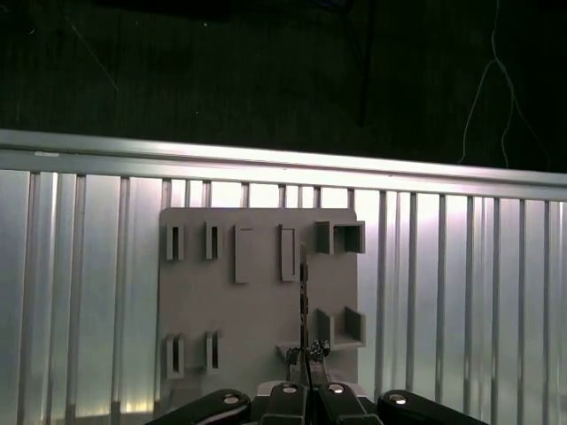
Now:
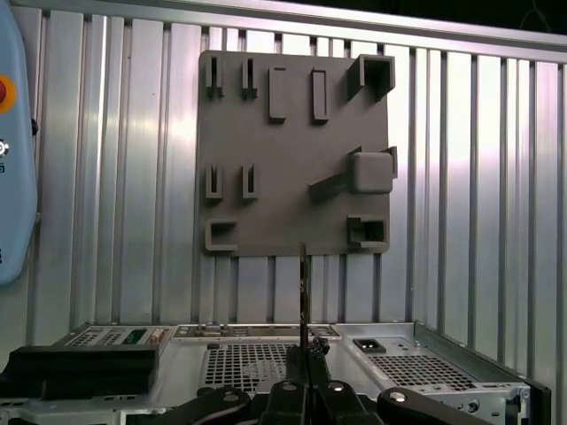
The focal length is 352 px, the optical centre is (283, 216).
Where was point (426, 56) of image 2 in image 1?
[396, 197]
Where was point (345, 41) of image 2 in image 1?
[315, 187]
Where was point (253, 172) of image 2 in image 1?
[217, 345]
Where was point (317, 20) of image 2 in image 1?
[286, 166]
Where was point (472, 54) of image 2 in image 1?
[441, 193]
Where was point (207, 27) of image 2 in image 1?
[169, 178]
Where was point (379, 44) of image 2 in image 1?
[350, 188]
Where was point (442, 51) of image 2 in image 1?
[412, 192]
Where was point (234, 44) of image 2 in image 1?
[198, 198]
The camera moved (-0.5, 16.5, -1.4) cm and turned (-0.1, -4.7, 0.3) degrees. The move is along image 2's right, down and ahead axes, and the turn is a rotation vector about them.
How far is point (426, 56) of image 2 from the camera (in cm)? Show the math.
Same point in image 1: (396, 197)
Lens distortion: small
Corrected for the turn = (396, 197) rotated by (0.1, 4.7, -0.3) degrees = (429, 195)
Shift in y = 195 - 56 = 139 px
Pixels from centre = 195 - 216 = -21 px
Depth = (focal length × move down - pixels from centre × move ahead) / shift = (352 × 16.5 - (-21) × (-1.4)) / 139 = (5808 - 29.4) / 139 = 5778.6 / 139 = 41.6 cm
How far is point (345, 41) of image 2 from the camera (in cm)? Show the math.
Same point in image 1: (315, 187)
Lens distortion: small
Corrected for the turn = (315, 187) rotated by (0.1, 4.7, -0.3) degrees = (344, 186)
Shift in y = 186 - 41 = 145 px
Pixels from centre = 186 - 216 = -30 px
Depth = (focal length × move down - pixels from centre × move ahead) / shift = (352 × 16.5 - (-30) × (-1.4)) / 145 = (5808 - 42) / 145 = 5766 / 145 = 39.8 cm
